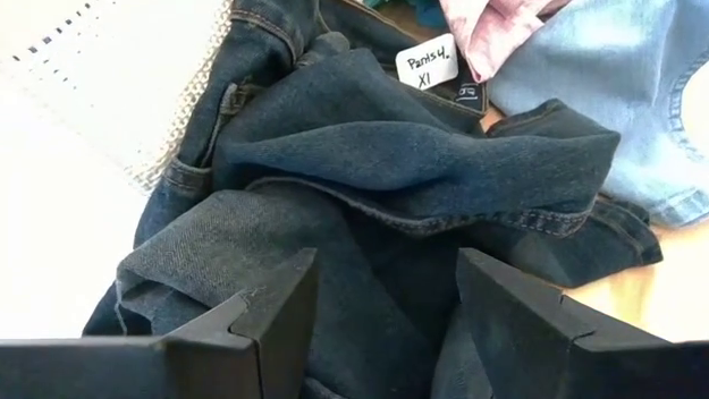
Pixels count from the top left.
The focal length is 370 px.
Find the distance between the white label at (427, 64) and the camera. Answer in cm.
28.9 centimeters
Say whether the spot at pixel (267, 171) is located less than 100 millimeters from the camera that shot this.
Nope
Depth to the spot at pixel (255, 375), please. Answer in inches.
2.3 inches
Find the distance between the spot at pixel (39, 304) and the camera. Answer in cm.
26.4 centimeters
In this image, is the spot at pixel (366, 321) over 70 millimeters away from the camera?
Yep
